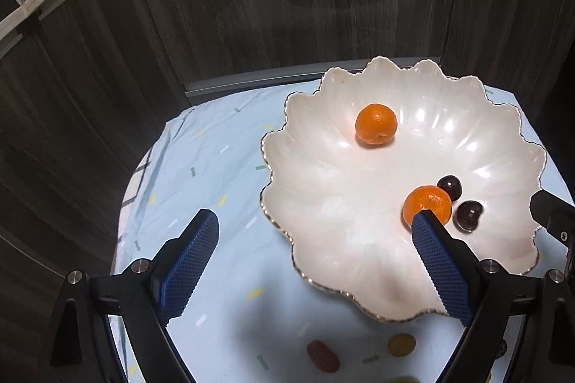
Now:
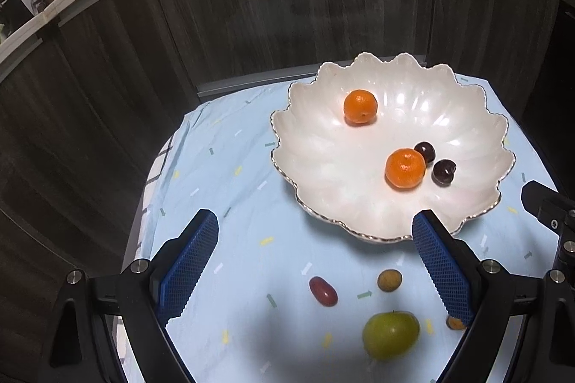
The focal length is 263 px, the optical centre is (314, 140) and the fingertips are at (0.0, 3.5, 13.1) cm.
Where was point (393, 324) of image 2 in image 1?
out of view
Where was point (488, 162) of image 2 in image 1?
[521, 201]
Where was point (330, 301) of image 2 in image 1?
[331, 368]
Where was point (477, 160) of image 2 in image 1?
[508, 198]
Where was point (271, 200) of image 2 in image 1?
[261, 242]
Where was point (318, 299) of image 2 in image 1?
[317, 365]
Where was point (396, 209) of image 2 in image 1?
[415, 262]
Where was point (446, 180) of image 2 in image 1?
[471, 227]
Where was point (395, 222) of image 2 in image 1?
[413, 285]
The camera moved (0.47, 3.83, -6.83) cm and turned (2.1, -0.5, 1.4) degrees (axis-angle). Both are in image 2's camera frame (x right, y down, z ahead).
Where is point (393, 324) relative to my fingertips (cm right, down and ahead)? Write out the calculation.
Match in image 1: out of view, so can't triangulate
Depth by eye ≈ 16.3 cm
Right of the camera ≈ 6.2 cm
Down from the camera ≈ 14.5 cm
Offset = (right, down, depth) - fingertips = (6.2, 14.5, 16.3) - (0.0, 3.5, 13.1) = (6.2, 11.0, 3.2) cm
Between the fingers? no
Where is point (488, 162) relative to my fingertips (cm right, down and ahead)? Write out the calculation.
Match in image 1: (521, 201)
Lens distortion: too large to triangulate
Depth by eye ≈ 26.3 cm
Right of the camera ≈ 20.6 cm
Down from the camera ≈ 2.6 cm
Offset = (right, down, depth) - fingertips = (20.6, 2.6, 26.3) - (0.0, 3.5, 13.1) = (20.6, -0.9, 13.2) cm
Between the fingers? no
